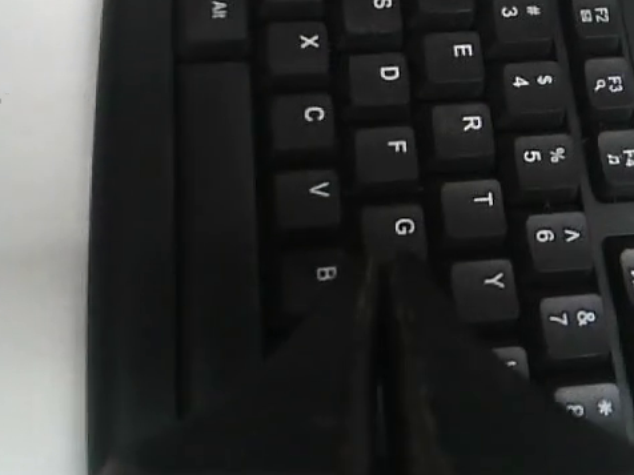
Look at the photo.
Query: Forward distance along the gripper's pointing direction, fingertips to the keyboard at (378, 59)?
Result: around 58 mm
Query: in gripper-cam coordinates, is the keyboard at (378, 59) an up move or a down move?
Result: up
